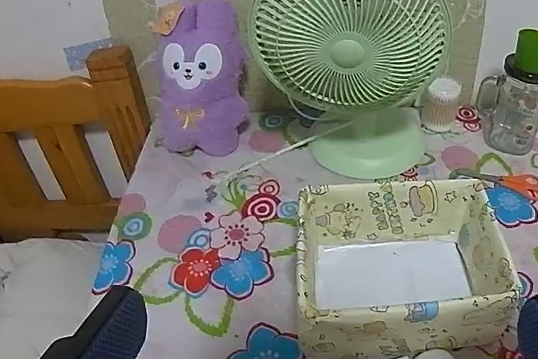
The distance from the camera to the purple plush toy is 62 centimeters.
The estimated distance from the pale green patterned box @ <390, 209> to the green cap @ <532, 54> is 30 centimeters.
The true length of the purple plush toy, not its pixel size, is 23 centimeters.
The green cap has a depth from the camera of 56 centimeters.
